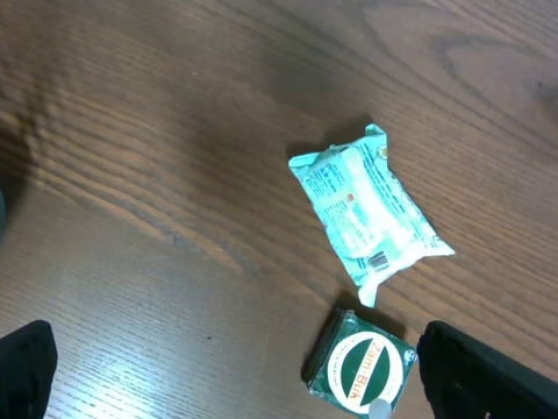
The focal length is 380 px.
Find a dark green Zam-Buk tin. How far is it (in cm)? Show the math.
Location: (362, 361)
Edge pixels: (318, 345), (402, 389)
Size in the image = √((402 − 318)² + (389 − 345)²) = 95 px
True size ≈ 6.6 cm
Distance from the camera = focal length × true size ÷ size in the image = 380 × 6.6 ÷ 95 = 26.4 cm
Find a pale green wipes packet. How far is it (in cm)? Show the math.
Location: (383, 236)
Edge pixels: (338, 145), (403, 268)
Size in the image = √((403 − 338)² + (268 − 145)²) = 139 px
True size ≈ 10.0 cm
Distance from the camera = focal length × true size ÷ size in the image = 380 × 10.0 ÷ 139 = 27.3 cm
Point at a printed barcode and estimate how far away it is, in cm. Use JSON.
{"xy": [379, 262], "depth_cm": 27.2}
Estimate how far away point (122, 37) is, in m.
0.31
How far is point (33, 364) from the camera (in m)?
0.09
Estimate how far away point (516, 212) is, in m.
0.32
